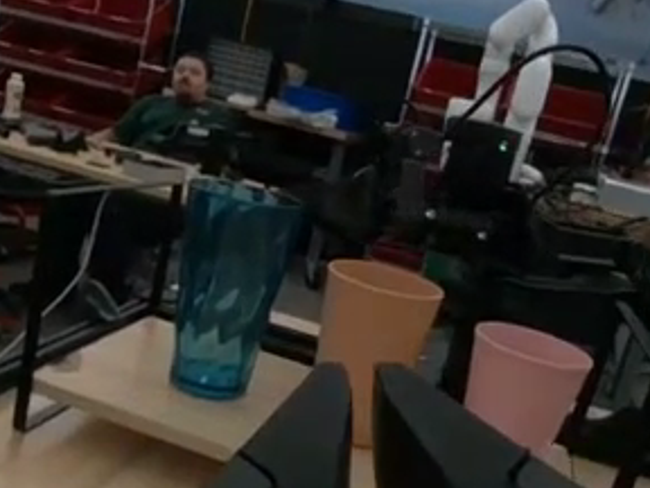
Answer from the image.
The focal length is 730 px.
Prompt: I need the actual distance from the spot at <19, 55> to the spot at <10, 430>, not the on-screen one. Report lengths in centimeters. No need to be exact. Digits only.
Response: 456

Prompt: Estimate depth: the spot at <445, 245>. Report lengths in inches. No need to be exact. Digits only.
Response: 27

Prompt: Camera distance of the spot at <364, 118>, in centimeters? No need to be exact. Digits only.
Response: 436

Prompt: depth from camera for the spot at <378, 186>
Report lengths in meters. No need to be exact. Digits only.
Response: 0.66

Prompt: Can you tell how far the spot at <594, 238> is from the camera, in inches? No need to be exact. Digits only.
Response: 30

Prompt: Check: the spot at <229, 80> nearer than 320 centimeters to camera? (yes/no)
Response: no

